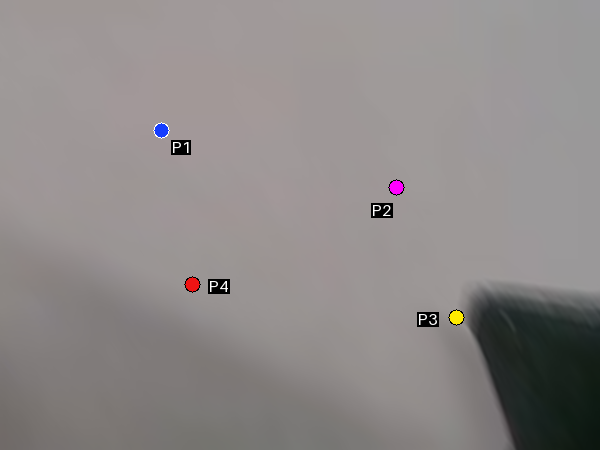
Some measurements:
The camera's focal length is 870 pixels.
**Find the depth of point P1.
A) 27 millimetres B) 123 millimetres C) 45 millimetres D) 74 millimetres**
B

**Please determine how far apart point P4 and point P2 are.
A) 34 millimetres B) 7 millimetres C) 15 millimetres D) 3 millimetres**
A

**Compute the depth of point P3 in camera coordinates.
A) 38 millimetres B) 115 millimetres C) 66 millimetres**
B

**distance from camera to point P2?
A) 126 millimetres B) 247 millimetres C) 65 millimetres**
A

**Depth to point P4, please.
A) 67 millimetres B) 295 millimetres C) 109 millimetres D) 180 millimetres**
C

